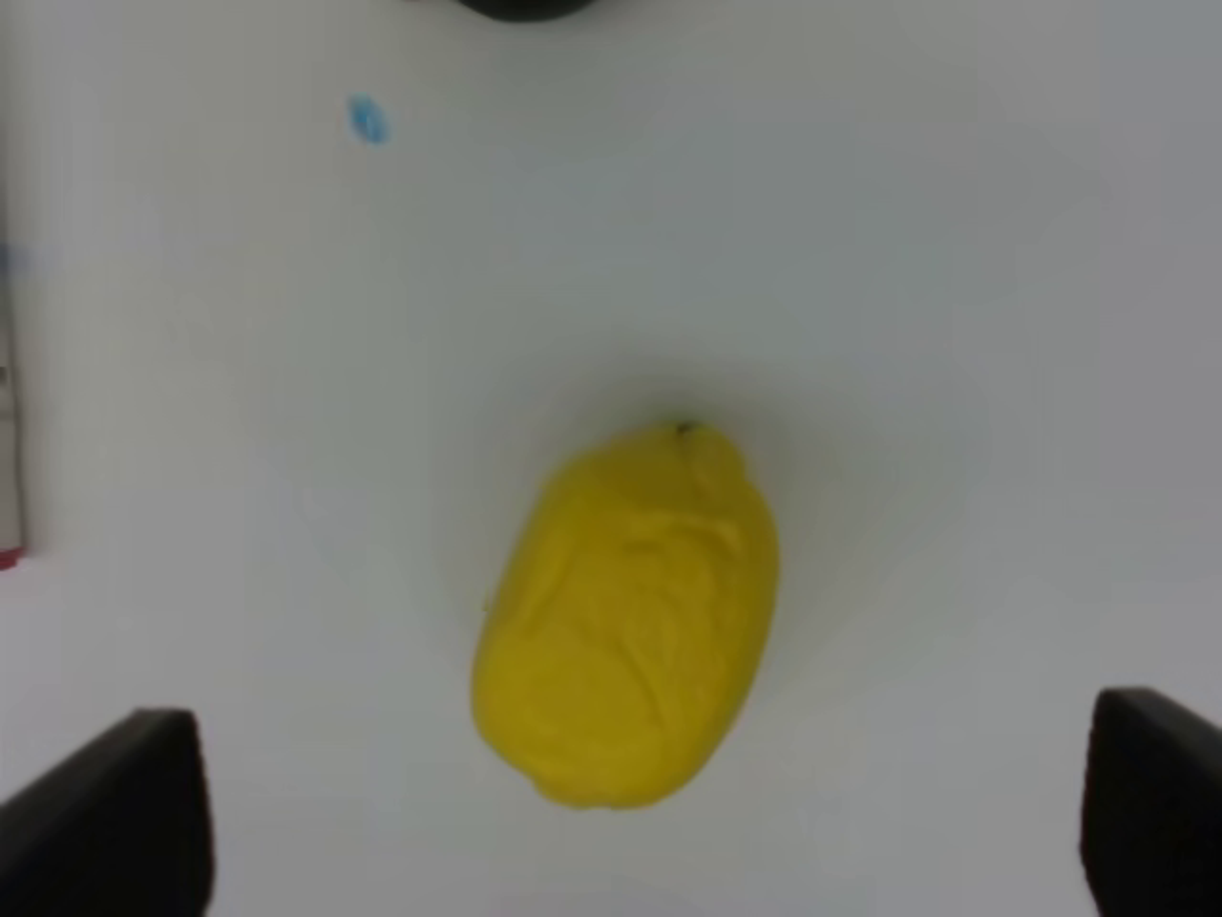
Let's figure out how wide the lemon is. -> I'd put it at 5.7cm.
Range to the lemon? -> Around 23.3cm.
